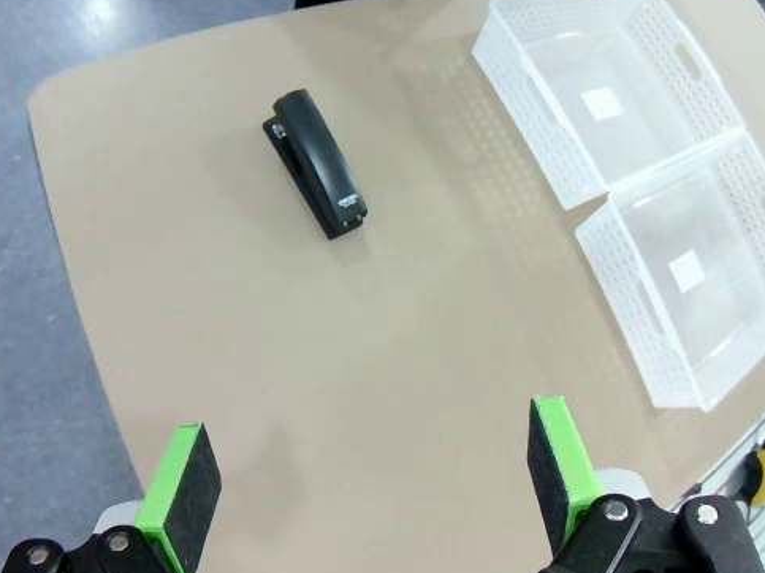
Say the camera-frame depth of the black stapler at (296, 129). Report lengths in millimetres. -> about 436 mm
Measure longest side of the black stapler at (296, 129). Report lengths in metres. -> about 0.119 m
